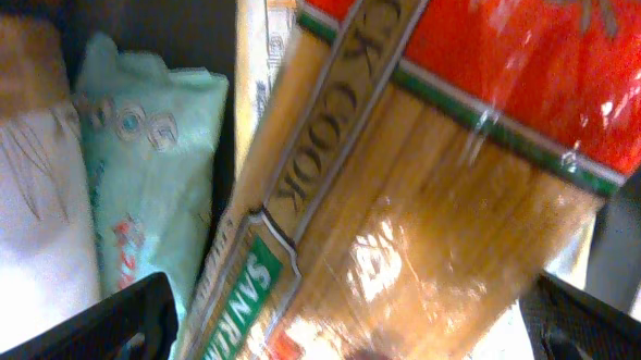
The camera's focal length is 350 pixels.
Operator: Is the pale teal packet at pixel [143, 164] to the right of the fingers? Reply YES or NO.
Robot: NO
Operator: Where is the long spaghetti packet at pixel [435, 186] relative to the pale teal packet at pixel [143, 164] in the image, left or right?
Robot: right
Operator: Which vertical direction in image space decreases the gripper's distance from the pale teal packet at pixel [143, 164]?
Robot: up
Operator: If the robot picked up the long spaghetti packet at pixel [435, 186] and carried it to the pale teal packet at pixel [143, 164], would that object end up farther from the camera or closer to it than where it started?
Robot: farther
